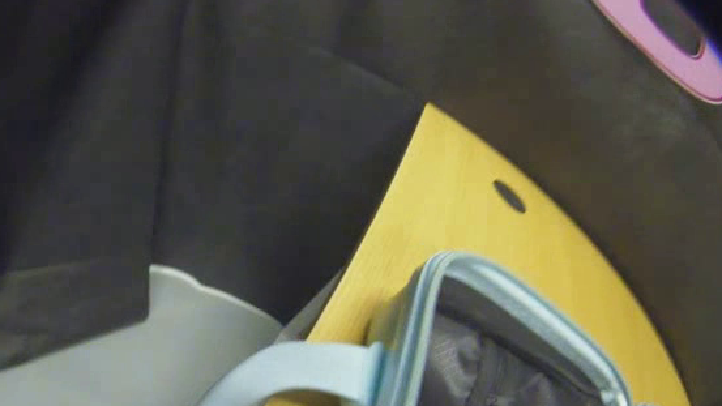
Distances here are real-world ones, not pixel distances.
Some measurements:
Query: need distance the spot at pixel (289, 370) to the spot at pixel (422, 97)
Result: It's about 55.8 centimeters.
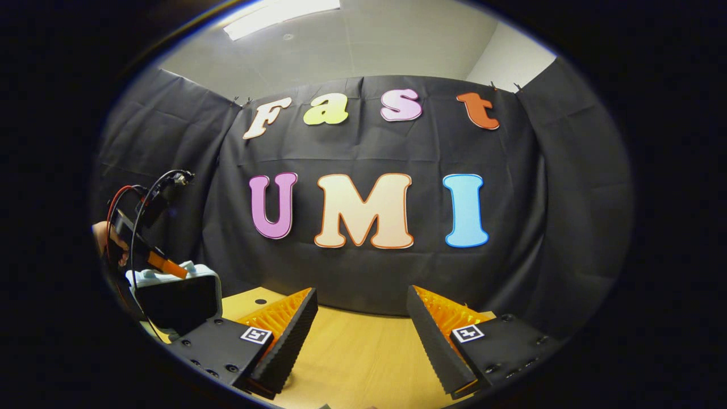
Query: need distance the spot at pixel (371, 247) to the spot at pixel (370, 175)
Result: It's about 31.6 centimeters.
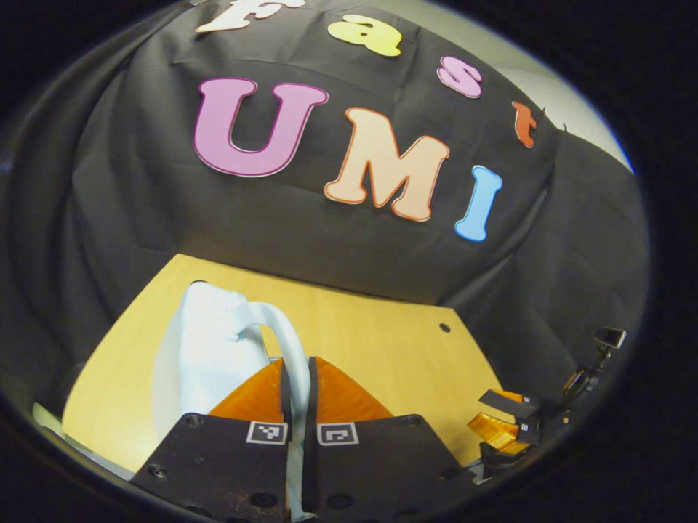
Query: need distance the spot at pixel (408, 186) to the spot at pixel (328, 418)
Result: It's about 61.6 centimeters.
